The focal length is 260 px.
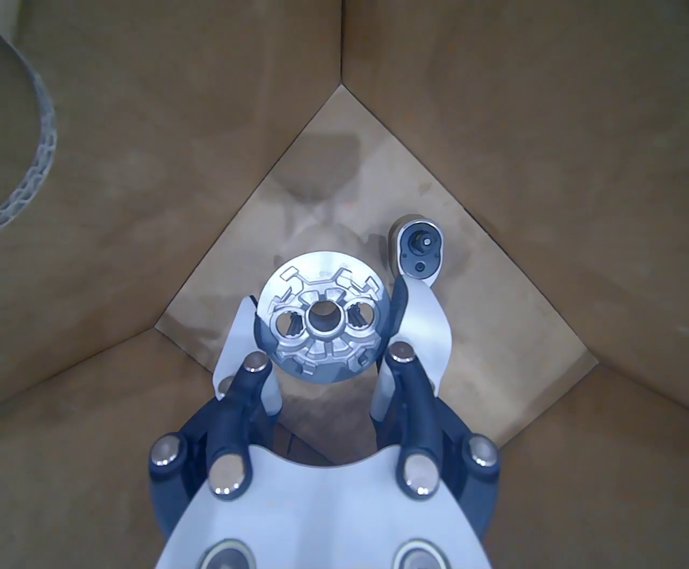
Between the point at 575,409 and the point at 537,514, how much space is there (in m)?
0.08

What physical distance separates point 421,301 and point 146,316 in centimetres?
18.3

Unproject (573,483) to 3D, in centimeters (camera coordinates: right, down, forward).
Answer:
(15.5, 12.7, 15.5)

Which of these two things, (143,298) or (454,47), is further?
(143,298)

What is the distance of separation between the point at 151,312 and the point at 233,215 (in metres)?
0.09

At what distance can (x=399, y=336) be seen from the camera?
0.308ft

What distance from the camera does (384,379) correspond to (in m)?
0.09

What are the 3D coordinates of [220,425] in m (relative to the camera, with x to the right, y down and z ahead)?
(-0.030, 0.036, 0.067)

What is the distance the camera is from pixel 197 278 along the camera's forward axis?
19.5 cm

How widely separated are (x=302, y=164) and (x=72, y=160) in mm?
130

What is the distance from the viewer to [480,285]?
19.1 cm

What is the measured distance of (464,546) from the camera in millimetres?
46

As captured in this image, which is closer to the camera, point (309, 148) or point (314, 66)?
point (314, 66)

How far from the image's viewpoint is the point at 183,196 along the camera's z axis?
11.6 cm

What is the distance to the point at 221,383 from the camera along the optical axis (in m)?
0.08

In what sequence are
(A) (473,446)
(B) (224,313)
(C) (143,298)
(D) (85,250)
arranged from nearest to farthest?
(A) (473,446)
(D) (85,250)
(C) (143,298)
(B) (224,313)

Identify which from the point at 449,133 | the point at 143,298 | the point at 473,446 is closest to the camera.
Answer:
the point at 473,446

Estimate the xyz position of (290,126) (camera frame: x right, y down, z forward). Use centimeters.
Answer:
(-2.7, -9.3, 14.9)

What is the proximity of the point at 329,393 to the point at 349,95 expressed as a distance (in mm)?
220

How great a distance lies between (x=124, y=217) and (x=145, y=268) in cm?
4.7

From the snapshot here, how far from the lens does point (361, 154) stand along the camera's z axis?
6.73 inches

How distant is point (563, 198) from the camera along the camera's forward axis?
9.3 centimetres

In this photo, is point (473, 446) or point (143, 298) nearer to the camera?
point (473, 446)
